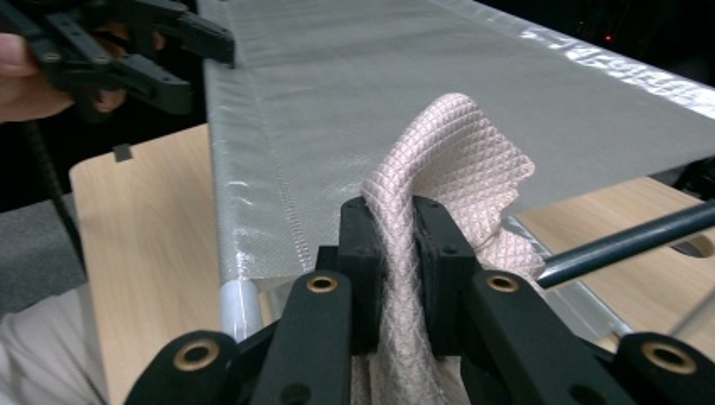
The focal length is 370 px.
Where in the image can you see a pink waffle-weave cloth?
[439, 169]

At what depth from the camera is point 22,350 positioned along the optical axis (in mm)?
327

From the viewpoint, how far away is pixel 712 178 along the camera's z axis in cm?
83.9

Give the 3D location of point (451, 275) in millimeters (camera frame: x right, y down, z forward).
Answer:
(19, 15, 76)

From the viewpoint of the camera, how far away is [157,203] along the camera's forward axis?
436 mm

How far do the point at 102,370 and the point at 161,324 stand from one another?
0.078 meters

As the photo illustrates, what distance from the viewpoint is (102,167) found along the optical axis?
49.2 cm

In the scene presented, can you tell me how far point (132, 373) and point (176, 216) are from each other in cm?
18.1

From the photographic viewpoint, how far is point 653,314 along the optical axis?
0.313 metres

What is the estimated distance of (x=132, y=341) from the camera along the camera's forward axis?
0.302 meters

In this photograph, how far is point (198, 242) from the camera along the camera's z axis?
0.386 meters

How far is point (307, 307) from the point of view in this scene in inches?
2.55

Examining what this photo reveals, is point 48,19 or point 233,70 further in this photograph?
point 233,70

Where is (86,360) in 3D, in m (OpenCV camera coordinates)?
(-0.247, 0.145, 0.333)

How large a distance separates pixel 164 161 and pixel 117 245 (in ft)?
0.520

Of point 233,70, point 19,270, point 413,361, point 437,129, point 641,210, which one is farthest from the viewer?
point 19,270

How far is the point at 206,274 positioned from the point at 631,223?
0.451m

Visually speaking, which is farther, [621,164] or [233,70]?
[233,70]
